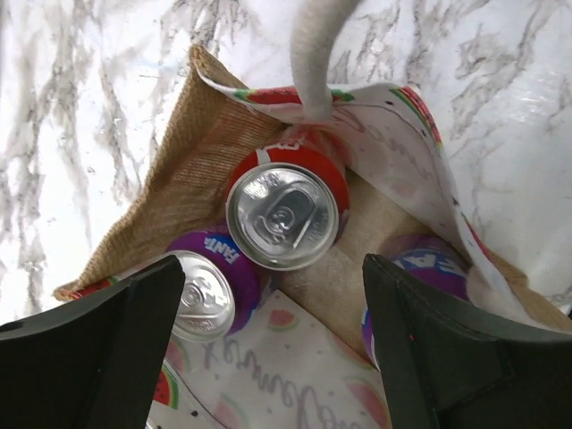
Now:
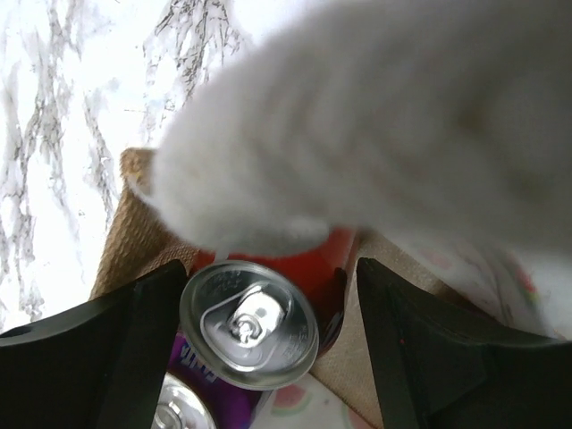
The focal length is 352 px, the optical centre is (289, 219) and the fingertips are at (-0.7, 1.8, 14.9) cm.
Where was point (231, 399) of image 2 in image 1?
[245, 282]
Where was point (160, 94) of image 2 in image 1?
[174, 62]
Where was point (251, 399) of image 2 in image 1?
[259, 285]
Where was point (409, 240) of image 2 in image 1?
[383, 176]
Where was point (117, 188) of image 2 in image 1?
[129, 144]
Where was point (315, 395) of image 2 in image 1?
[302, 320]
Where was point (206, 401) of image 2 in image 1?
[225, 278]
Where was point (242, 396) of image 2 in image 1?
[254, 281]
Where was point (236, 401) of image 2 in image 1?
[250, 284]
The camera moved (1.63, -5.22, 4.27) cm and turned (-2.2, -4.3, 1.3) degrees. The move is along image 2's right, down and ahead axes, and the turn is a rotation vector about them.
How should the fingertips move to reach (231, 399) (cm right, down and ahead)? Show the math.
Same point in image 1: (245, 282)
Lens distortion: small
With the camera's turn undone = (245, 282) rotated by (2.2, 4.3, -1.3) degrees = (273, 268)
Parallax in y = 268 − 399 = -131 px
Pixels from centre = 268 − 219 = 49 px
Depth = (focal length × move down − pixels from centre × move ahead) / parallax = (352 × (-5.22) − 49 × 4.27) / (-131) = (-1837.44 − 209.23) / (-131) = -2046.67 / (-131) = 15.6 cm
Right of the camera = (x − centre x) × depth / focal length = (231 − 289) × 15.6 / 352 = -2.6 cm
Down from the camera = (y − centre y) × depth / focal length = (399 − 219) × 15.6 / 352 = 8.0 cm
From the fingertips = (right, down, depth) − fingertips = (-2.6, 8.0, 15.6) − (-0.7, 1.8, 14.9) = (-1.9, 6.2, 0.7) cm
If I closed now, would that point be between the fingertips? no
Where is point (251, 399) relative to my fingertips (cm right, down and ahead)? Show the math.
Same point in image 1: (259, 285)
Lens distortion: small
With the camera's turn undone = (259, 285) rotated by (2.2, 4.3, -1.3) degrees = (287, 271)
Parallax in y = 271 − 399 = -128 px
Pixels from centre = 271 − 219 = 52 px
Depth = (focal length × move down − pixels from centre × move ahead) / parallax = (352 × (-5.22) − 52 × 4.27) / (-128) = (-1837.44 − 222.04) / (-128) = -2059.48 / (-128) = 16.1 cm
Right of the camera ≈ -1.7 cm
Down from the camera ≈ 8.4 cm
From the fingertips = (right, down, depth) − fingertips = (-1.7, 8.4, 16.1) − (-0.7, 1.8, 14.9) = (-1.0, 6.6, 1.2) cm
If I closed now, would that point be between the fingertips? no
